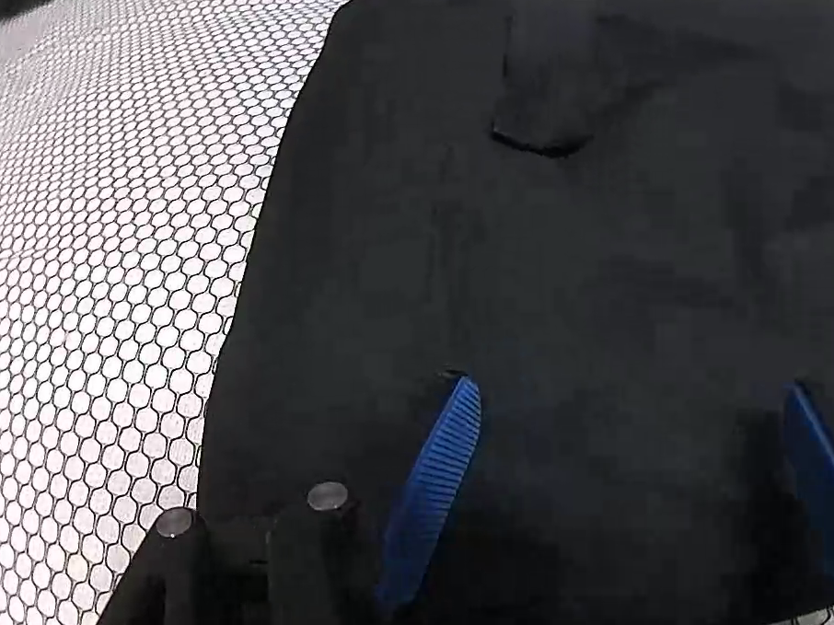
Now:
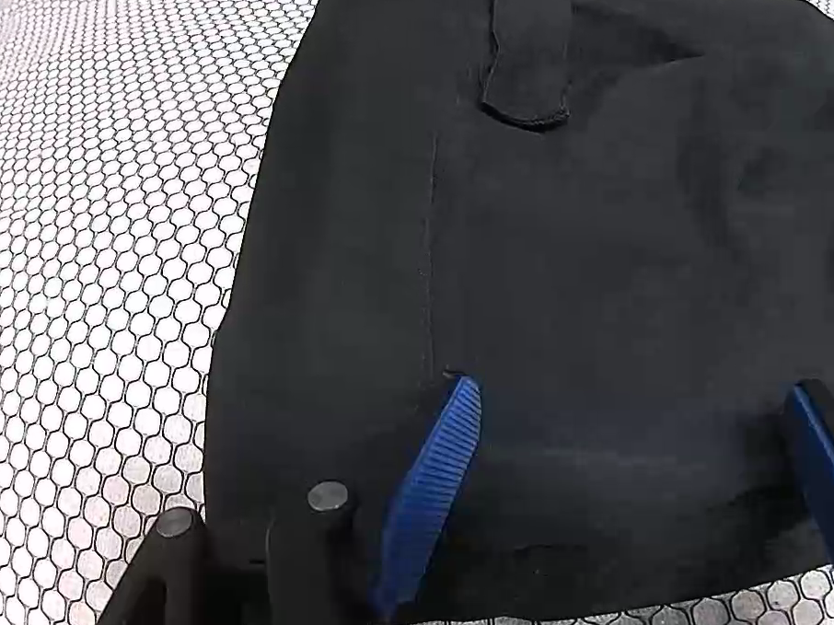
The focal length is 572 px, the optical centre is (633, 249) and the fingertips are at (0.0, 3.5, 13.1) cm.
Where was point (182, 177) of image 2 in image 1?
[189, 211]
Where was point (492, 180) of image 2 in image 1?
[504, 205]
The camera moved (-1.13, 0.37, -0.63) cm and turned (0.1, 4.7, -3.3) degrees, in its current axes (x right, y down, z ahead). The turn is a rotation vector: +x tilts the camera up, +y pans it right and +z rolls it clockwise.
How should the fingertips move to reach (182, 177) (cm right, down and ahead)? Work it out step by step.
Match in image 1: (189, 211)
Lens distortion: too large to triangulate
Estimated depth ~ 17.4 cm
Right of the camera ~ -18.0 cm
Down from the camera ~ -2.9 cm
Offset = (right, down, depth) - fingertips = (-18.0, -2.9, 17.4) - (0.0, 3.5, 13.1) = (-18.0, -6.4, 4.3) cm
Between the fingers? no
